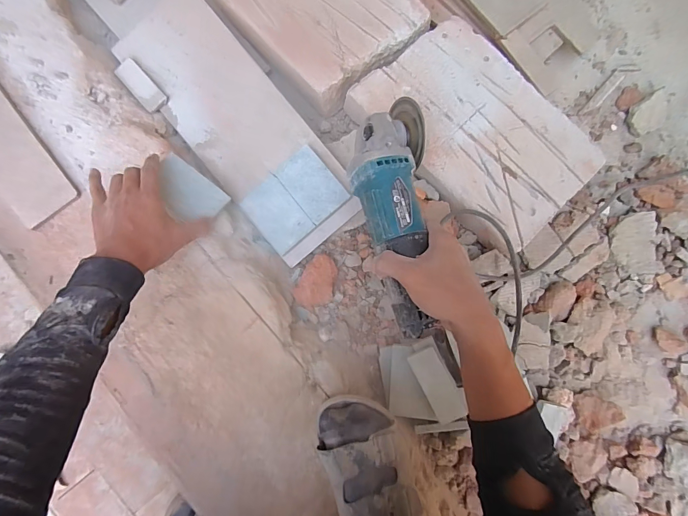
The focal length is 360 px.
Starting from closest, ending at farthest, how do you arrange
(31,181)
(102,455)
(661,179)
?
(31,181) → (661,179) → (102,455)

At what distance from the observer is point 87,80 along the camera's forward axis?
1.678 feet

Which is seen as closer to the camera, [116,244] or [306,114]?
[116,244]

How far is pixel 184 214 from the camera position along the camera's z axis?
1.548ft

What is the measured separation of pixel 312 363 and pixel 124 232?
11.12 inches

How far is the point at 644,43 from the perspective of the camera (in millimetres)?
591

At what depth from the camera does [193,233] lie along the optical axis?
44.7cm

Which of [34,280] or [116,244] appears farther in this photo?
[34,280]

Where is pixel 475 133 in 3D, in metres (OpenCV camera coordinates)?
(0.188, -0.178, 0.512)

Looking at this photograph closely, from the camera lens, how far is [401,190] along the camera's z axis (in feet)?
1.229

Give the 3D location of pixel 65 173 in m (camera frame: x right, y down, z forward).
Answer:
(-0.381, -0.116, 0.493)

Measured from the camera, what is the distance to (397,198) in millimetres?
373

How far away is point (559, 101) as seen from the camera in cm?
59.1

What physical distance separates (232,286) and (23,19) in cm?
47.5

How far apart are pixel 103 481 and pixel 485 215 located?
78.5cm

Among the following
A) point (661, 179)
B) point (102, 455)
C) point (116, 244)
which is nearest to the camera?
point (116, 244)

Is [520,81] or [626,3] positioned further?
[626,3]

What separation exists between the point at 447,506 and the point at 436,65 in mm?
630

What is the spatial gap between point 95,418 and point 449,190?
711 millimetres

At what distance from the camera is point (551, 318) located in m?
0.517

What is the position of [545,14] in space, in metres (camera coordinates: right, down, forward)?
(0.305, -0.370, 0.547)

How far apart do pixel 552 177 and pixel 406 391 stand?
367 millimetres

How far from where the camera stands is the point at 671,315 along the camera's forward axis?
1.844 feet
